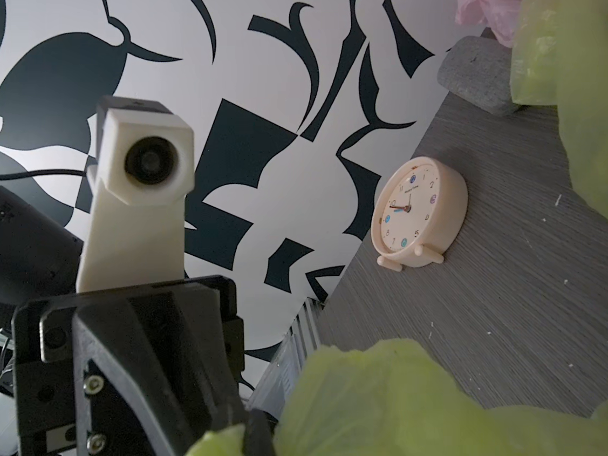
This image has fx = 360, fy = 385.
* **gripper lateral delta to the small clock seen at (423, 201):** 0.194 metres to the right
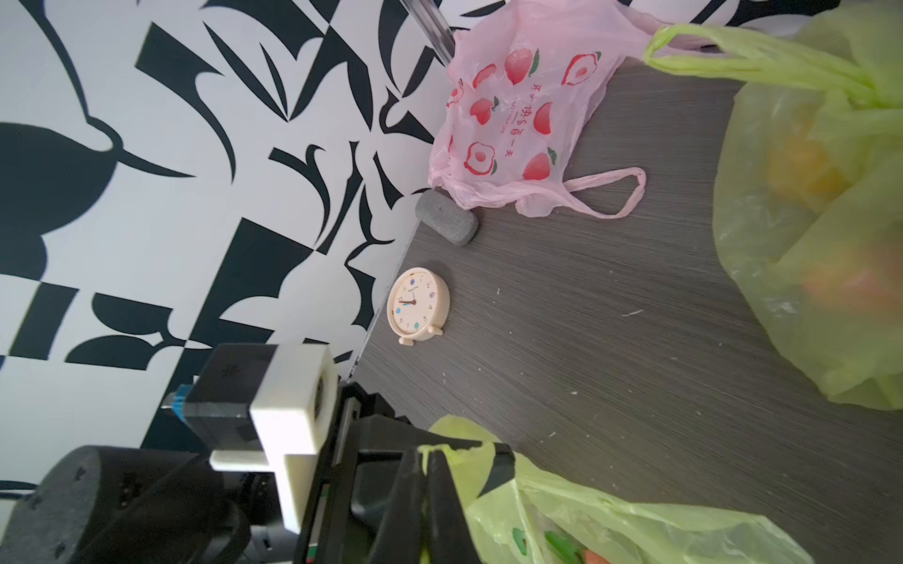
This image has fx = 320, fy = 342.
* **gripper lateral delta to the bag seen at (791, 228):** 0.310 metres to the right
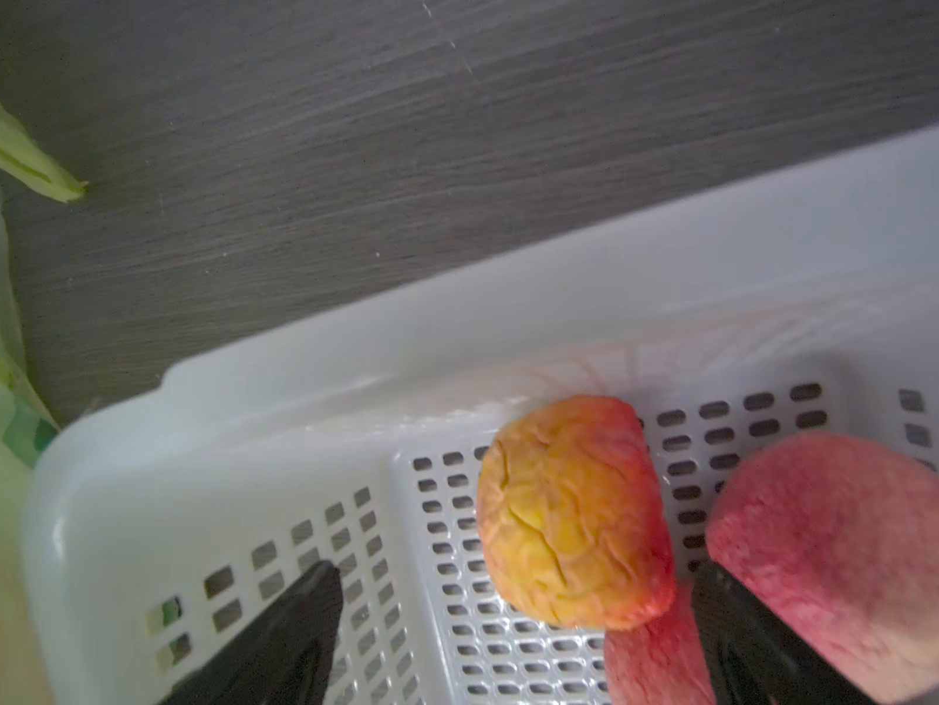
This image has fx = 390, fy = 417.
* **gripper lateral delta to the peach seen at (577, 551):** 0.012 metres to the right
